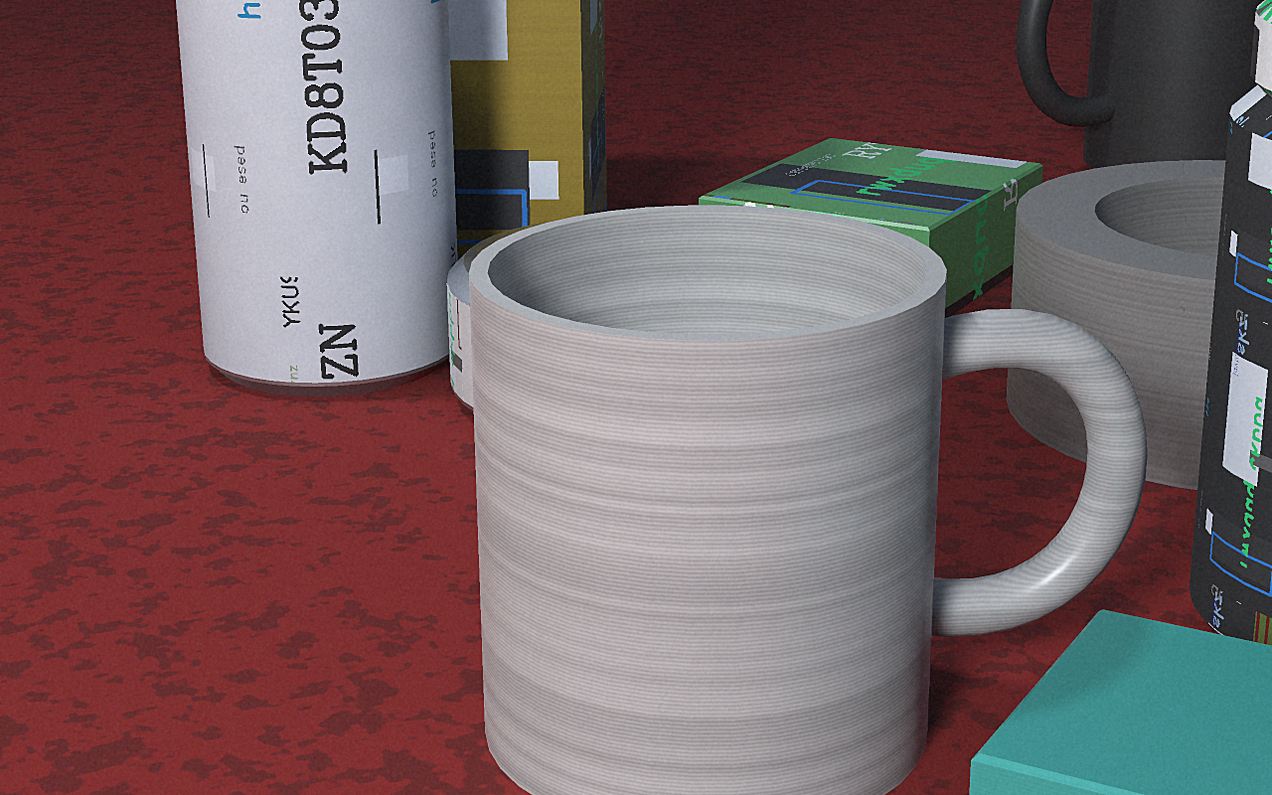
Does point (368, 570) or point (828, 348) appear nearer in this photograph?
point (828, 348)

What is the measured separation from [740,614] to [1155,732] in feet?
0.209

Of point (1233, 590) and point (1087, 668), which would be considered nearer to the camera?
point (1087, 668)

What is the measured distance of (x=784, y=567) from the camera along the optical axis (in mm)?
329

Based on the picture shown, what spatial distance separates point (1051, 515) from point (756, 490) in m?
0.158

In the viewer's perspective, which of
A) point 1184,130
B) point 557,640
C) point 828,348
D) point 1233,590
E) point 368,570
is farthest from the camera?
point 1184,130

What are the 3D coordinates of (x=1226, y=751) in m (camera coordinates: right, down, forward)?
(0.082, 0.049, 0.302)

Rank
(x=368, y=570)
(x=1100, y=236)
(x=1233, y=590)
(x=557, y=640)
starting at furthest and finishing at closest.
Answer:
(x=1100, y=236) > (x=368, y=570) > (x=1233, y=590) > (x=557, y=640)

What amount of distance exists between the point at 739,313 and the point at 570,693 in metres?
0.083

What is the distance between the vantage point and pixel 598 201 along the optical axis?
0.652 meters

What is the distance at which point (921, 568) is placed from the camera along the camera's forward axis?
1.151ft

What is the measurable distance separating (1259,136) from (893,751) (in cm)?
12.0

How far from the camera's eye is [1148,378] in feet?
1.560

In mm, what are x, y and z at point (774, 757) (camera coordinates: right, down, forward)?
(22, 56, 340)

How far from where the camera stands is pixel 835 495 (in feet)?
1.079

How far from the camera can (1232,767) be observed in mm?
298

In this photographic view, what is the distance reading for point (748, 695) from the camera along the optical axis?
335mm

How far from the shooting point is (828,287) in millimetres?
382

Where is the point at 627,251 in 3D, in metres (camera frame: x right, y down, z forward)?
(-0.001, -0.026, 0.385)

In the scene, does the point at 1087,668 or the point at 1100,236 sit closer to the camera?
the point at 1087,668

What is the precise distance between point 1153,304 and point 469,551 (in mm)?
156

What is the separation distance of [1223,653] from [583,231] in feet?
0.424

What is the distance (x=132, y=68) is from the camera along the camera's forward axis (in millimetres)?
936
